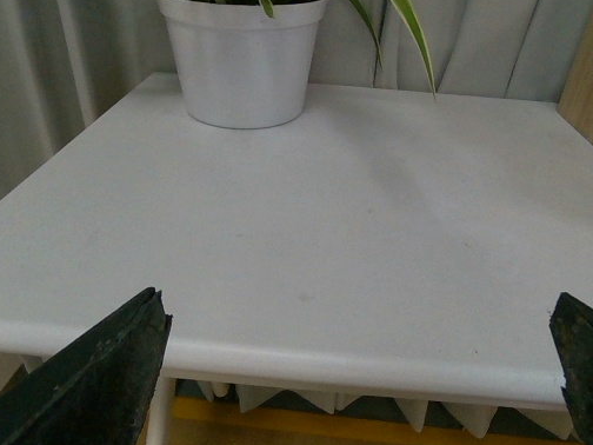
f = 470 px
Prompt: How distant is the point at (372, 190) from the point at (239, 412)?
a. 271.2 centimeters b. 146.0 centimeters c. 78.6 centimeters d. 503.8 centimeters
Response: c

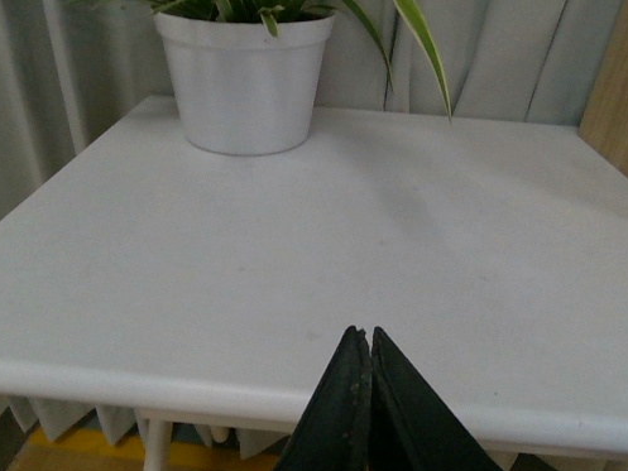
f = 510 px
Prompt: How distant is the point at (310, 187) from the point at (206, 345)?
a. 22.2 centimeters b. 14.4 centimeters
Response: a

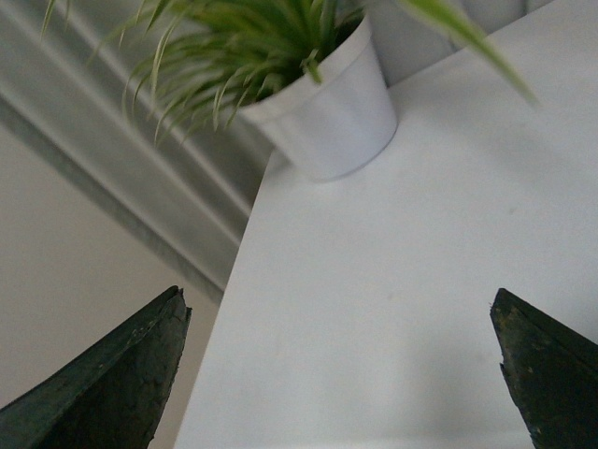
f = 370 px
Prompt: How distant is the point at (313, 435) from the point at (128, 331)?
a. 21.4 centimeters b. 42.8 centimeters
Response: a

